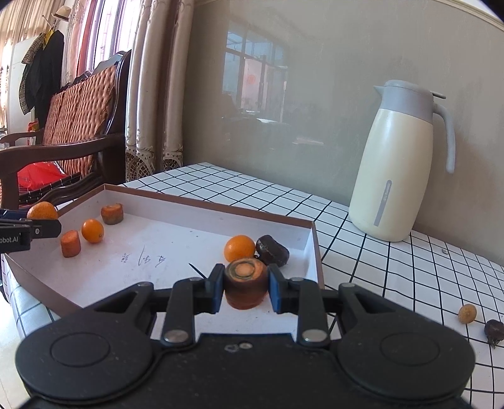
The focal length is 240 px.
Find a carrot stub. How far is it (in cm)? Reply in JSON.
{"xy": [245, 280], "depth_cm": 12.5}
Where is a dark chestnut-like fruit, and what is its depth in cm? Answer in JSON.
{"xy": [272, 250], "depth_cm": 26.3}
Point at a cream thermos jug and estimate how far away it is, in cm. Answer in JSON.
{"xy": [400, 163], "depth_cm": 31.0}
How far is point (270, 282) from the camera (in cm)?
12.3
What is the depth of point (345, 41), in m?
0.387
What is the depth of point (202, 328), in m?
0.189
